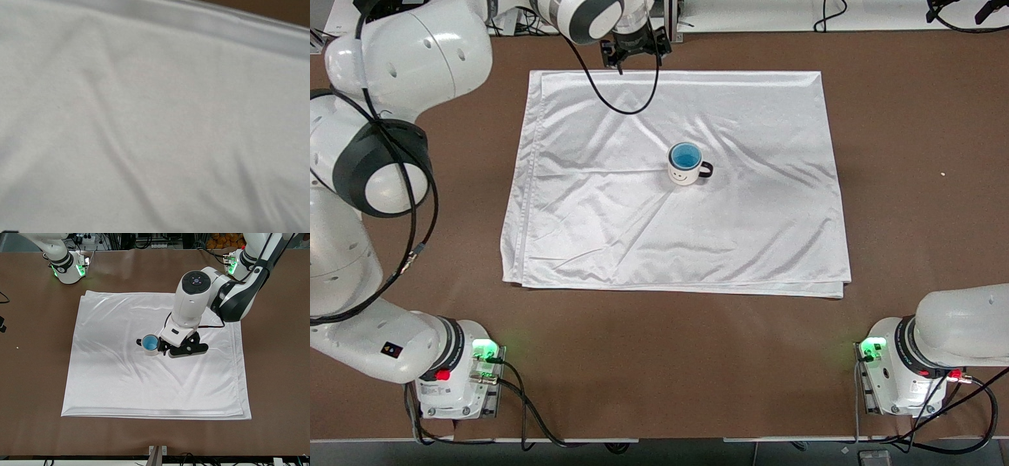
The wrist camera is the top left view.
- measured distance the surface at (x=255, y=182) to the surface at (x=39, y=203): 0.280 m
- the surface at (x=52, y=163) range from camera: 0.415 m
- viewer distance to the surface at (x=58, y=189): 0.415 m
